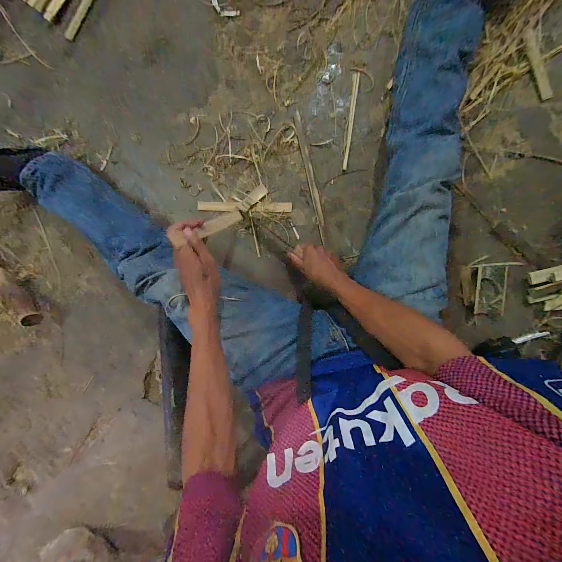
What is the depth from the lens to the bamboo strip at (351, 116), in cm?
62.1
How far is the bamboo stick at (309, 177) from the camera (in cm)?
63.8
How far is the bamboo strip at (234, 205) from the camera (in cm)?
65.5
